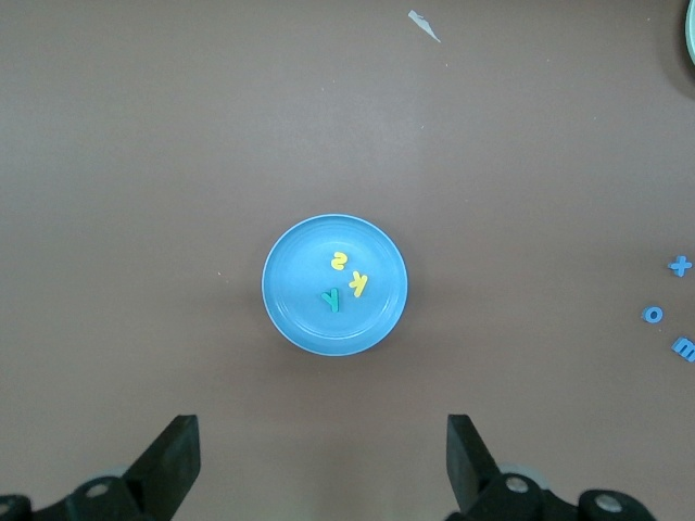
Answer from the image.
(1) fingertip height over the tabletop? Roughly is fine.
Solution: About 434 millimeters.
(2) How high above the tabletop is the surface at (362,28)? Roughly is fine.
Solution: About 0 millimeters.
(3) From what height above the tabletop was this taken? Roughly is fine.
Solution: About 587 millimeters.
